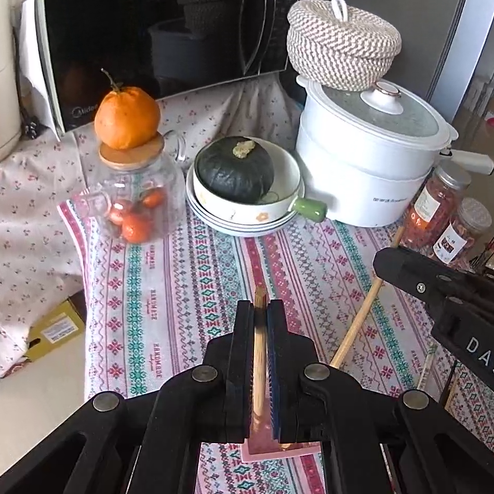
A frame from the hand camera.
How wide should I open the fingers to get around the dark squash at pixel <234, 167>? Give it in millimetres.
Around 107 mm.

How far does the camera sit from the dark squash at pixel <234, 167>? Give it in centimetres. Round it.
Around 40 cm.

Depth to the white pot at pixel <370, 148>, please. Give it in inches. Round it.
Around 15 in.

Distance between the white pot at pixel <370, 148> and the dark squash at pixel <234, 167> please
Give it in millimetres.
Around 177 mm.

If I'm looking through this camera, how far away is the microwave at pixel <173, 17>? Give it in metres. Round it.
Around 0.39 m.

